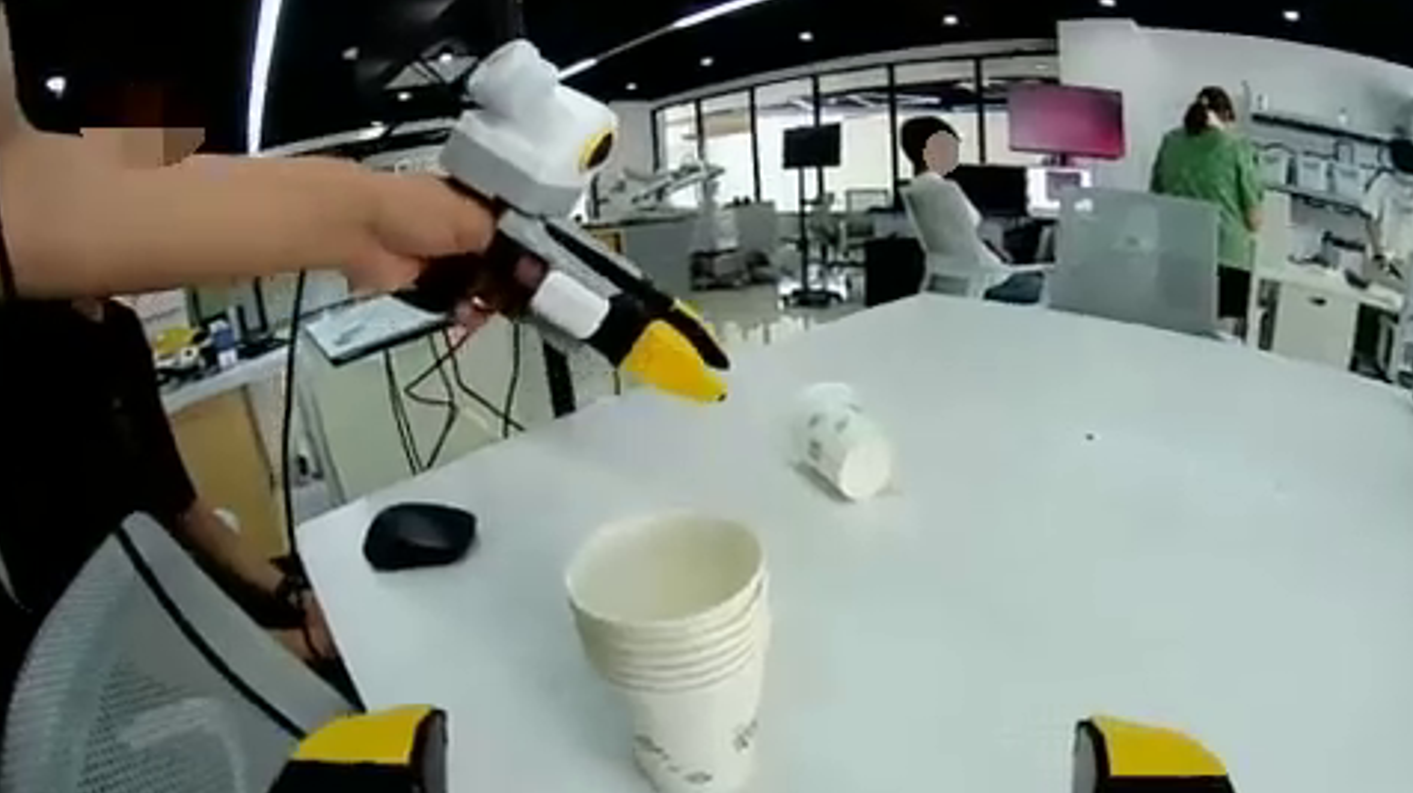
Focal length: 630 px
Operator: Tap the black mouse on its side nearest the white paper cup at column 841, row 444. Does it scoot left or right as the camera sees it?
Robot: left
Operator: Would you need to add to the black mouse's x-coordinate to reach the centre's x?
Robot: yes
